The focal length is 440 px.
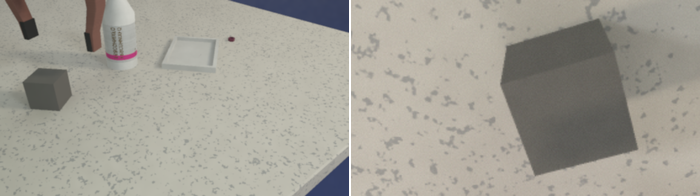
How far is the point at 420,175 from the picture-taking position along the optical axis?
0.238m

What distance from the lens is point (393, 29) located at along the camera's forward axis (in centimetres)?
20.2

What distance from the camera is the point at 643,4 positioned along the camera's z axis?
0.641ft

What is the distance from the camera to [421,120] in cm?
22.3

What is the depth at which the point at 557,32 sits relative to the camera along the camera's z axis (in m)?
0.199

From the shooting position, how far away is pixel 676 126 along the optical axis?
222mm
